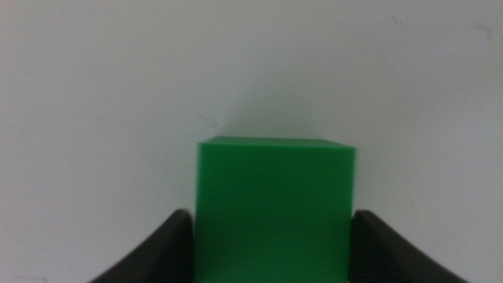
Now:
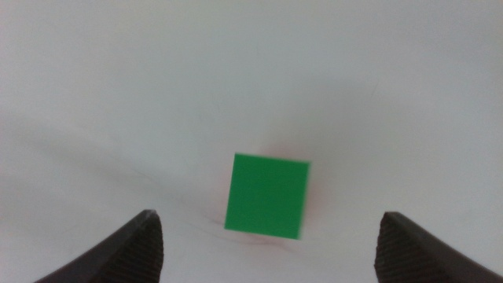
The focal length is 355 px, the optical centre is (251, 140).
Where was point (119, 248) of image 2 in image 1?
on the gripper
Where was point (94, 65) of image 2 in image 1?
out of view
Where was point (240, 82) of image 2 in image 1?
out of view
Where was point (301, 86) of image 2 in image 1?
out of view
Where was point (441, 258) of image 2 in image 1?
on the gripper
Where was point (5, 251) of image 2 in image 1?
out of view
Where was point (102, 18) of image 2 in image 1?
out of view
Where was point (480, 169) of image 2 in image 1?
out of view
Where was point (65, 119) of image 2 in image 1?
out of view
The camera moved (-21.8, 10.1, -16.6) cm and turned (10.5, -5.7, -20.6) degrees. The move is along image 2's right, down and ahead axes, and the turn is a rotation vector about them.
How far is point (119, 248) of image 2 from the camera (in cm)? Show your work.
Match in image 1: it moves with the camera, so can't triangulate
Estimated depth: about 8.7 cm
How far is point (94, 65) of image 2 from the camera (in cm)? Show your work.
Match in image 1: out of view, so can't triangulate
Estimated depth: about 35.7 cm
